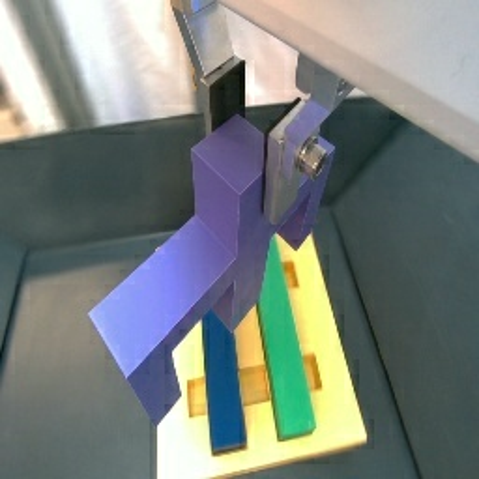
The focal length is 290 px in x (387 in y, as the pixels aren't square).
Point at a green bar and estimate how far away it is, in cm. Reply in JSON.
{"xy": [289, 382], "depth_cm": 32.0}
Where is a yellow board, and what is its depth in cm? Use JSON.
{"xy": [184, 436], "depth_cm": 32.1}
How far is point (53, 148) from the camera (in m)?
0.399
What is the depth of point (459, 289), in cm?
35.2
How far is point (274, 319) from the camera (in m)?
0.352
